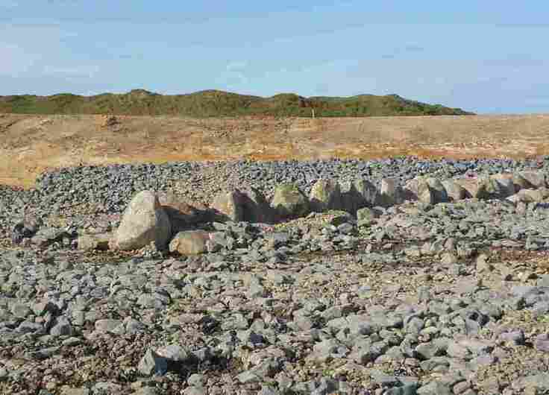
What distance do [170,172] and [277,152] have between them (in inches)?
199

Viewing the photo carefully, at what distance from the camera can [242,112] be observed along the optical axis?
46.3m

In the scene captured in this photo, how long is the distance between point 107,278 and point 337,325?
3128 mm

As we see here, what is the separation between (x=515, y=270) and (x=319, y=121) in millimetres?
18449

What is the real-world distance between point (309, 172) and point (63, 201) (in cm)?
554

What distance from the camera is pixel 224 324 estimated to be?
6633 millimetres

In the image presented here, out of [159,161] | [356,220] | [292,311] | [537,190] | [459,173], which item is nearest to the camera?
[292,311]

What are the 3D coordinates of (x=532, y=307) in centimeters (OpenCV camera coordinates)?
(210, 90, 649)

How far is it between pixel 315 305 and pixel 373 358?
4.88 feet

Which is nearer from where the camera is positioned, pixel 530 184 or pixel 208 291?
pixel 208 291

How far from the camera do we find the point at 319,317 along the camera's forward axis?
6.76 m

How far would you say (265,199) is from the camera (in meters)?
12.3

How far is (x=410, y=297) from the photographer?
24.0 feet

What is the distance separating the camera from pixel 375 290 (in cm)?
774

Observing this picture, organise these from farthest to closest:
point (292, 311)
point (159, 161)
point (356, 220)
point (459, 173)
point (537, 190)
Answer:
point (159, 161), point (459, 173), point (537, 190), point (356, 220), point (292, 311)

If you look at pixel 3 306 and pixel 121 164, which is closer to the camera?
pixel 3 306

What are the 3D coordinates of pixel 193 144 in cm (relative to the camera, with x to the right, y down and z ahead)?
(-241, -156, 2366)

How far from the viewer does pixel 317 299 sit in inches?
295

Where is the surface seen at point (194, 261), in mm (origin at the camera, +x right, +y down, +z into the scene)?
(-958, 762, 9500)

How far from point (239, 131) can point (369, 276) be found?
54.7 feet

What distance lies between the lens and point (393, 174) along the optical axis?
698 inches

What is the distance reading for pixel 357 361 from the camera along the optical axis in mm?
5590

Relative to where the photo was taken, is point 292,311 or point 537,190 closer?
point 292,311
